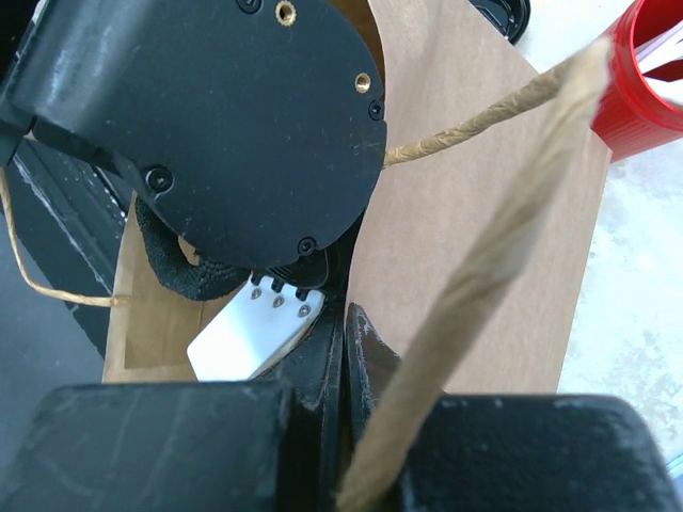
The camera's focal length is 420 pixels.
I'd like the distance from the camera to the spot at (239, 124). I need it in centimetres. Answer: 8.2 centimetres.
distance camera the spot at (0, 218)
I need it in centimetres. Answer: 45.1 centimetres.
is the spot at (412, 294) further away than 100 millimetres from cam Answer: Yes.
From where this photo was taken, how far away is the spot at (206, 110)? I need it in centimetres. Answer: 7.8 centimetres.
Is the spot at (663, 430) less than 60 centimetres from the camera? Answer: Yes.
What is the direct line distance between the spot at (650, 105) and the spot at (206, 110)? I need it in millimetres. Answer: 323 millimetres.
